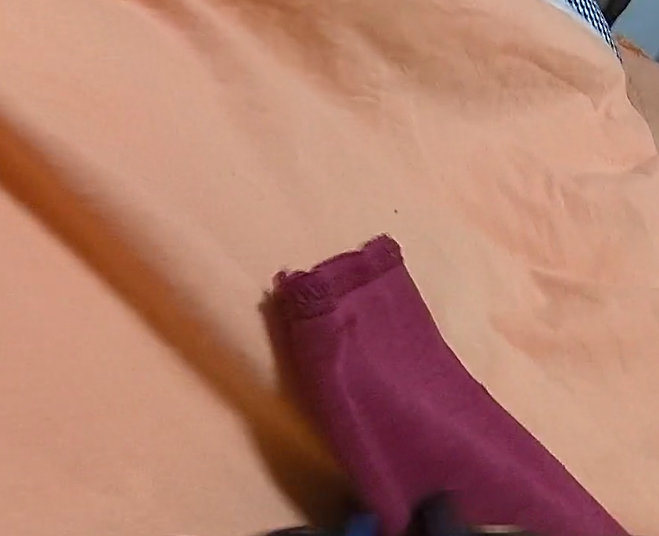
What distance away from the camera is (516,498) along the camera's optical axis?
13.6cm

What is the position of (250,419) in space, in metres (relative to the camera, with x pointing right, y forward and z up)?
(-0.022, 0.150, -0.039)

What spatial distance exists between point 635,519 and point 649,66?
1329 millimetres

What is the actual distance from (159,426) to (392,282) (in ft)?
0.257

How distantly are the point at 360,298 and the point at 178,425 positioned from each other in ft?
0.199

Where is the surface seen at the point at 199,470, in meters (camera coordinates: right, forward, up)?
(-0.034, 0.137, -0.049)

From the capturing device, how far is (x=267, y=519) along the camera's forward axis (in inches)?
5.29

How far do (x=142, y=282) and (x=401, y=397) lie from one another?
79 millimetres

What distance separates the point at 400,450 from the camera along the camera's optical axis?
0.458 ft

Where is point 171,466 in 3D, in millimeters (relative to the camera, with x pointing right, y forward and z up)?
(-41, 137, -48)

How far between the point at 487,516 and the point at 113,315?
0.379 feet

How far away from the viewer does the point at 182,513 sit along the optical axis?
13.1cm

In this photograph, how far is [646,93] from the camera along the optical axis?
99.7 cm

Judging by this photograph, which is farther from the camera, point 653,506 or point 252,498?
point 653,506

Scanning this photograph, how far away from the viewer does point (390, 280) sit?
0.172m

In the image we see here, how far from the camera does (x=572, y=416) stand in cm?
20.0

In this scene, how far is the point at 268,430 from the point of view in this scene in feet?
0.489

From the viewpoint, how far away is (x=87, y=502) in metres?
0.127

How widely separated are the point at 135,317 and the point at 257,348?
0.122 ft
